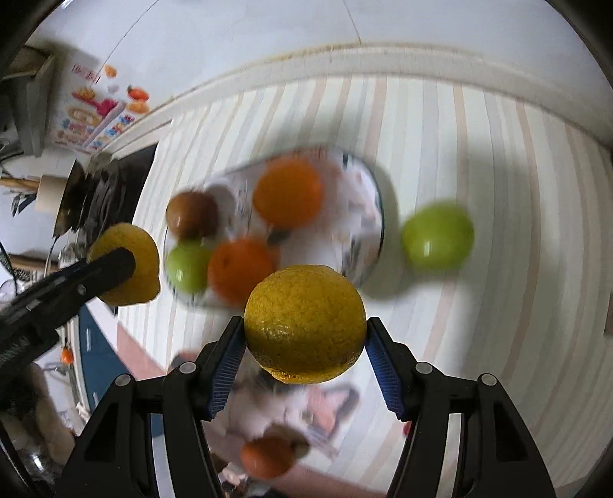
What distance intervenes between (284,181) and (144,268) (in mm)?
123

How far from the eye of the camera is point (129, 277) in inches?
4.39

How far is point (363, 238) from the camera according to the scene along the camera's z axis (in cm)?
19.1

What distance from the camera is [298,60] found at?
227 millimetres

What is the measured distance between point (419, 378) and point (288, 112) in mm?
313

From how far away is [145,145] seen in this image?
447 mm

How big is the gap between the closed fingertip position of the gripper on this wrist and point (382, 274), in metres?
0.098

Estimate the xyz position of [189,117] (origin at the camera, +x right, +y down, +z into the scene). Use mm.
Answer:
(-230, -287, 371)

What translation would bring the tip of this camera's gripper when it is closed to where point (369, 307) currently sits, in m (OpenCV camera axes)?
(0.055, 0.004, 0.069)

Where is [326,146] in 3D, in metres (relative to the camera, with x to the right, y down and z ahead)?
(0.024, -0.123, 0.236)

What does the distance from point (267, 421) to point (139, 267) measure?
0.212m

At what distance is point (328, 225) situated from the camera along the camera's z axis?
0.706 feet

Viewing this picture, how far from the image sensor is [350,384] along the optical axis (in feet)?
0.635

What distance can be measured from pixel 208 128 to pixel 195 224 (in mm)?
215

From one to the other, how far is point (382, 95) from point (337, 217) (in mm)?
163

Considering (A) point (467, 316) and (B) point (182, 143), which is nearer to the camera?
(A) point (467, 316)

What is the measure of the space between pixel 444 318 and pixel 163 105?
23.82 inches

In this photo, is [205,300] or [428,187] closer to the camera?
[428,187]

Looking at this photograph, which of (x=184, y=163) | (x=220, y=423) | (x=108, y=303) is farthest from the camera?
(x=184, y=163)

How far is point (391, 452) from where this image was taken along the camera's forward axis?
0.535 feet

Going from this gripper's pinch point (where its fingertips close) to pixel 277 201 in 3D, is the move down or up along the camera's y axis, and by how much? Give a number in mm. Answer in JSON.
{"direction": "up", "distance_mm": 84}

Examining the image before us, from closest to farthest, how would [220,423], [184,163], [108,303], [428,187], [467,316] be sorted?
1. [108,303]
2. [467,316]
3. [428,187]
4. [220,423]
5. [184,163]

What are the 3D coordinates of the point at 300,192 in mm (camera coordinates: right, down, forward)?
(-3, -54, 182)

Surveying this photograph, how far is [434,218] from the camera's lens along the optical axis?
0.142 meters

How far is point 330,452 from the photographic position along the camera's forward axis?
0.187 meters

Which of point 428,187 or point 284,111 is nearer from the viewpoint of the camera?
point 428,187

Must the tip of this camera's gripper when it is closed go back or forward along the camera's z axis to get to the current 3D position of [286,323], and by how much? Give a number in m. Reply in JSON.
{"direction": "back", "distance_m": 0.036}
